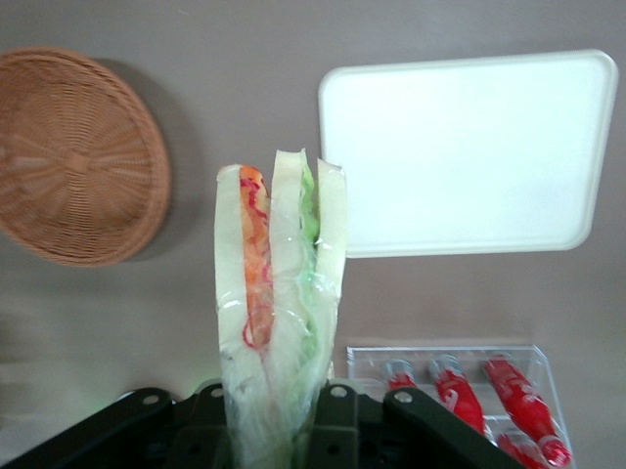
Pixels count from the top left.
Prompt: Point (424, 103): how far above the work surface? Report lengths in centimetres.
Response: 0.0

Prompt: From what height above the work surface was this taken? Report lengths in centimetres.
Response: 55.1

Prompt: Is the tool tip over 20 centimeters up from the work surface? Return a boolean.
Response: True

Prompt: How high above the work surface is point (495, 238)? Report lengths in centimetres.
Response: 0.0

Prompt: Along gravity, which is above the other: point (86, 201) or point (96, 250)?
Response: point (96, 250)

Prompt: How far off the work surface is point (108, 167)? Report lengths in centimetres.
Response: 1.6

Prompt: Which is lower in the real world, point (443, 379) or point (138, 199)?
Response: point (138, 199)

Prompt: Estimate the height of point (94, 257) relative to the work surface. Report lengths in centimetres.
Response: 4.7

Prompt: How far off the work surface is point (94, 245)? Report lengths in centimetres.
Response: 3.4

